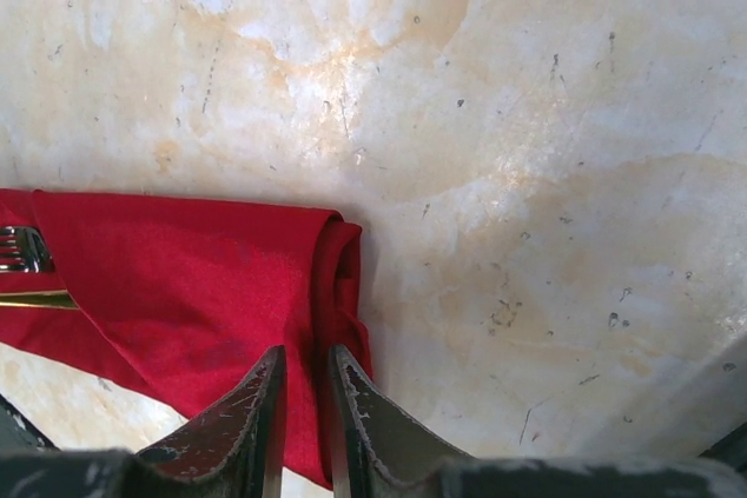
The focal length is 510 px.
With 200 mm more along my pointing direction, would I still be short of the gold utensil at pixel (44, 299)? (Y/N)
N

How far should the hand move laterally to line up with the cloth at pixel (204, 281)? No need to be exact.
4 cm left to line up with the cloth at pixel (204, 281).

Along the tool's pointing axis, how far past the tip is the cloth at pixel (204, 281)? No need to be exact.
4 cm in the pointing direction.

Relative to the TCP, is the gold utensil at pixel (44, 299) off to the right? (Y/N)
N

